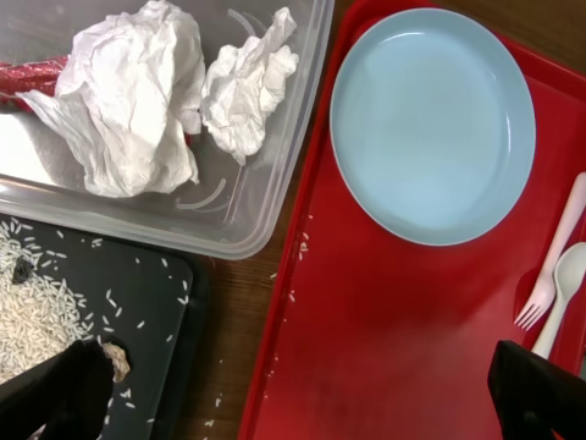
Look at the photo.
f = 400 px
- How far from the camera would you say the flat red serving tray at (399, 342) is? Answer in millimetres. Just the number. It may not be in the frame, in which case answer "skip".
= 321
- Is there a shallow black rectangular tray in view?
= yes
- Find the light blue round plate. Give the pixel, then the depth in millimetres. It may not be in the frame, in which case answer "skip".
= (432, 122), 326 mm
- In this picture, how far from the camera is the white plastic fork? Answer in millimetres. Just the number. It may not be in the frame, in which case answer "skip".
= 354
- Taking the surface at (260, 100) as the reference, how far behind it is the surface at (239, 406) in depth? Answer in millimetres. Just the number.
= 66
